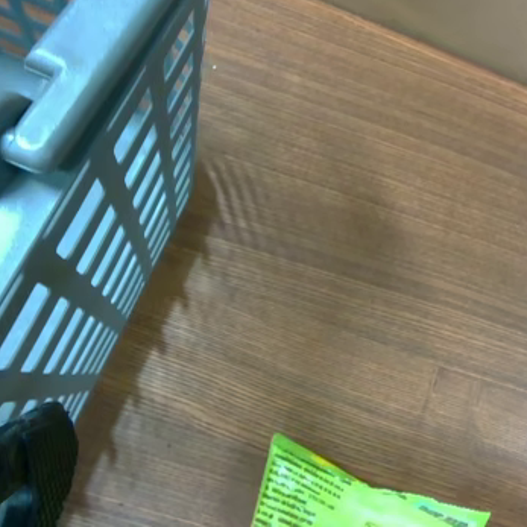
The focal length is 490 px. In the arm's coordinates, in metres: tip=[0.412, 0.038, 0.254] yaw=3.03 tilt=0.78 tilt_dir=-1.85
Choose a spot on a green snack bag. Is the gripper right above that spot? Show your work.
Green snack bag: pixel (313, 495)
Spot straight below the gripper: (261, 418)
Gap right in the image ~ 0.033 m
Gap up in the image ~ -0.047 m
Image right, in the arm's axes = (cos(yaw), sin(yaw)) = (cos(3.03), sin(3.03)) = (-0.994, 0.111)
Image up, in the arm's axes = (-sin(yaw), cos(yaw)) = (-0.111, -0.994)
Move = gap right * image right + gap up * image up = 0.033 * (-0.994, 0.111) + (-0.047) * (-0.111, -0.994) = (-0.028, 0.050) m
New position = tip + move = (0.412, 0.038) + (-0.028, 0.050) = (0.384, 0.088) m
Distance to move = sqrt((-0.028)**2 + 0.050**2) = 0.057 m
Lined up (within 0.02 m)? 0.057 >= 0.02, so no
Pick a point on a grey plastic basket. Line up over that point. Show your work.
Grey plastic basket: pixel (15, 125)
Spot straight below the gripper: (261, 418)
Gap right in the image ~ -0.073 m
Gap up in the image ~ 0.068 m
Image right, in the arm's axes = (cos(yaw), sin(yaw)) = (cos(3.03), sin(3.03)) = (-0.994, 0.111)
Image up, in the arm's axes = (-sin(yaw), cos(yaw)) = (-0.111, -0.994)
Move = gap right * image right + gap up * image up = -0.073 * (-0.994, 0.111) + 0.068 * (-0.111, -0.994) = (0.065, -0.076) m
New position = tip + move = (0.412, 0.038) + (0.065, -0.076) = (0.477, -0.038) m
Distance to move = sqrt(0.065**2 + (-0.076)**2) = 0.100 m
Lined up before the move (within 0.02 m)? 0.100 >= 0.02, so no
